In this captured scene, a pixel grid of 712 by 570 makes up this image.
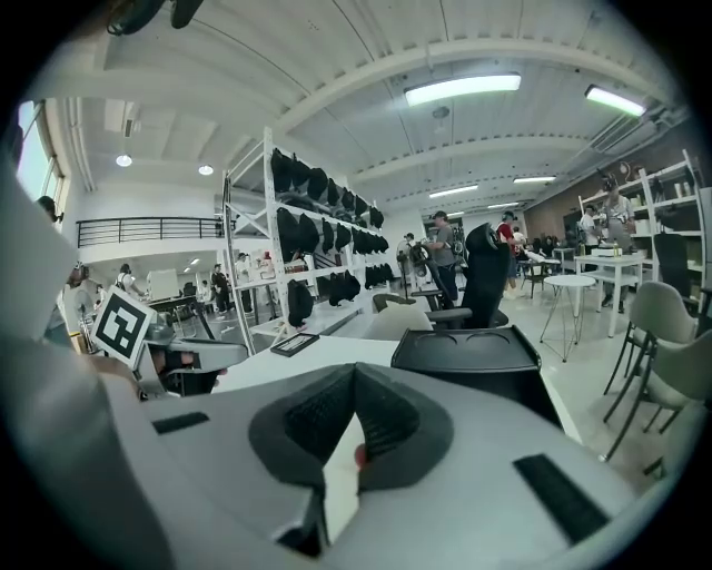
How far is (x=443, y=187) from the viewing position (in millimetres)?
3827

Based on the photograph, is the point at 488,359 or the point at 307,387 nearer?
the point at 307,387

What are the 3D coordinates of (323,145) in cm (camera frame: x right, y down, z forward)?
(-47.1, -200.3, 202.6)

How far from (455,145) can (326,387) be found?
3586 mm

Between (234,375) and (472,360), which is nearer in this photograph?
(472,360)

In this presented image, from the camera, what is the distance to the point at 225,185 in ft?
3.331

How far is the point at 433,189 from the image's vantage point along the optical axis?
12.941 feet

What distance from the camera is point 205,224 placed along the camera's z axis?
4332 millimetres

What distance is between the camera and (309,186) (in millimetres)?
1095

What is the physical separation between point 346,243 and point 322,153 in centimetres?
190.7

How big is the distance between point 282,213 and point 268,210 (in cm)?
7.4

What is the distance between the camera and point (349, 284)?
1350mm

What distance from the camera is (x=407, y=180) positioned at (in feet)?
11.211

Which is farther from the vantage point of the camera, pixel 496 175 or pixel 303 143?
pixel 496 175

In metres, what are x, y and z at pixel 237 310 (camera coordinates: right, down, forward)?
(-0.889, 0.210, 1.104)

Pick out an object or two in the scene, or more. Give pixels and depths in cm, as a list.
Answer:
- box (468,354): 24.1 cm

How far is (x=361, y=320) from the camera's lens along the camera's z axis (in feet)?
8.107

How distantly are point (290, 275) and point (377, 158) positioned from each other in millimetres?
2856
